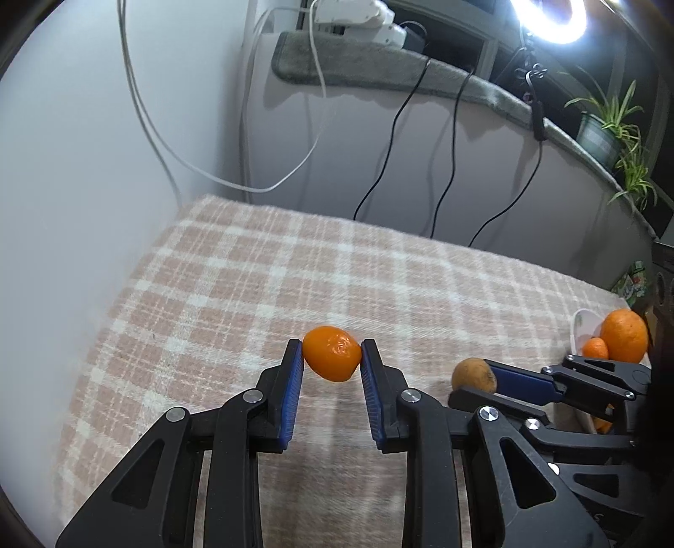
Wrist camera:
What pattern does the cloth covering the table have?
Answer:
Checked, in pale brown and white
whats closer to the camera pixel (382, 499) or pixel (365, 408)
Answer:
pixel (382, 499)
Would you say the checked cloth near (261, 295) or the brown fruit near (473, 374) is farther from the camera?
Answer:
checked cloth
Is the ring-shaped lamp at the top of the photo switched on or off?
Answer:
Switched on
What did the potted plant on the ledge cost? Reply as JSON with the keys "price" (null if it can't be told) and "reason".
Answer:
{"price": null, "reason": "The photo doesn't show what the plant cost."}
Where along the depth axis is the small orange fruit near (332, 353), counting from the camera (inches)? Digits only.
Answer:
4.4
